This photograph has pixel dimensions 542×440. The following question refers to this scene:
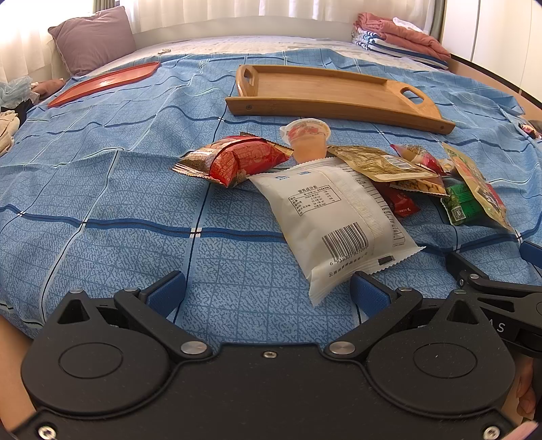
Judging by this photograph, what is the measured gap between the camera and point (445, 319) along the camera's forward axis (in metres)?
0.06

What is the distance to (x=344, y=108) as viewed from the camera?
0.33 metres

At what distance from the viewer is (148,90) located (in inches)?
17.49

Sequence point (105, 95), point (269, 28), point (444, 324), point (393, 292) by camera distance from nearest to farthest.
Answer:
point (444, 324)
point (393, 292)
point (105, 95)
point (269, 28)

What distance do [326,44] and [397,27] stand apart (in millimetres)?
438

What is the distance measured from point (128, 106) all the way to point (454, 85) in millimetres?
1071

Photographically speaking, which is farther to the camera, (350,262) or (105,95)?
(105,95)

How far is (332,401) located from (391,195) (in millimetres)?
180

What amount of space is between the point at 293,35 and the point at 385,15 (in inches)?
27.92

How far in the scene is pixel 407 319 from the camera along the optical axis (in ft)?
0.24

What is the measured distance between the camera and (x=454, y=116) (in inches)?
16.63

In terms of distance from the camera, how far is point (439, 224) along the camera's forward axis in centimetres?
17.8

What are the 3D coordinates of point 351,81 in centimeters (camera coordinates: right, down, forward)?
(18.3, -29.7, 49.4)

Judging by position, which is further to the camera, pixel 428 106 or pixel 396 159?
pixel 428 106

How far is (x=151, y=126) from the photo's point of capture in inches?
11.53

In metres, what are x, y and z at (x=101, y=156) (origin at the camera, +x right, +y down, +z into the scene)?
(-0.186, -0.063, 0.229)

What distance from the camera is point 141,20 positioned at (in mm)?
1180

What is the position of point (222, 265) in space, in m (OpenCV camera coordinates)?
(-0.030, 0.033, 0.154)

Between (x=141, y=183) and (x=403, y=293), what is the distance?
0.21m

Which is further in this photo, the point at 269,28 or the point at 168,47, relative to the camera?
the point at 269,28

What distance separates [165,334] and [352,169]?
0.17 metres

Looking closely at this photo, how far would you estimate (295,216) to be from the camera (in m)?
0.16

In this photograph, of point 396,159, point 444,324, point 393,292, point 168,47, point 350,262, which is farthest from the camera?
point 168,47
